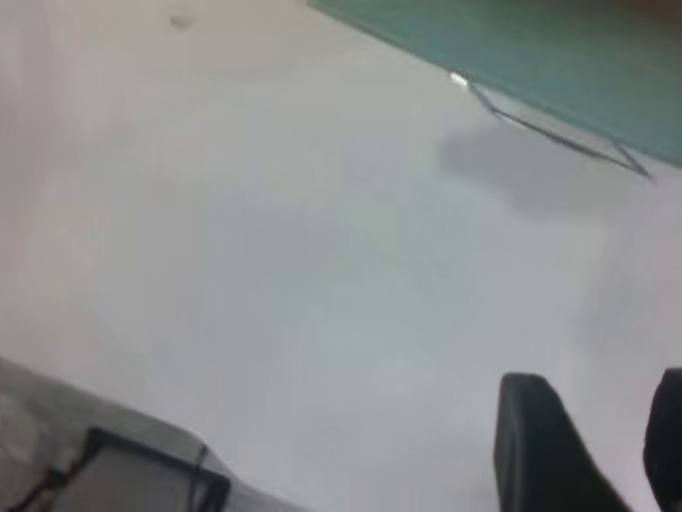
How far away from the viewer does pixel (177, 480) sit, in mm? 433
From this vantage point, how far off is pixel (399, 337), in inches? 15
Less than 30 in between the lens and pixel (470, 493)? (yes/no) Yes.
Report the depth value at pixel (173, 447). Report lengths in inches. 17
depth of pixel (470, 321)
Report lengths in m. 0.36
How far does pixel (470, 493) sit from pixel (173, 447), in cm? 19
